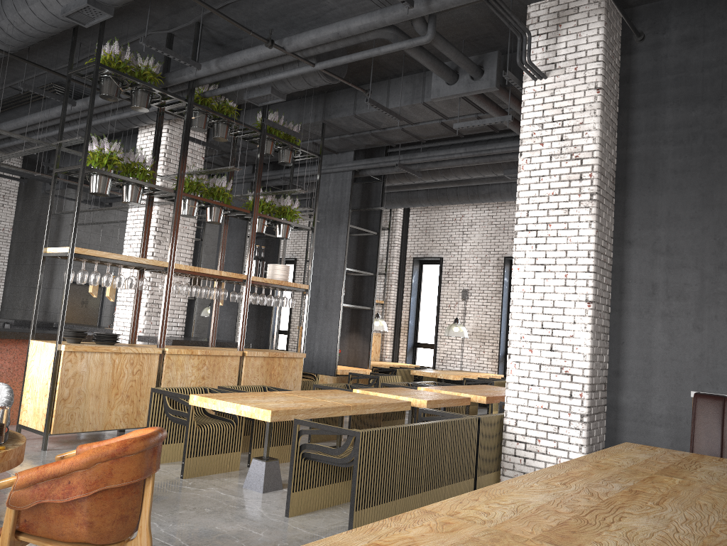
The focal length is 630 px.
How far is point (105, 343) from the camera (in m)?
6.971
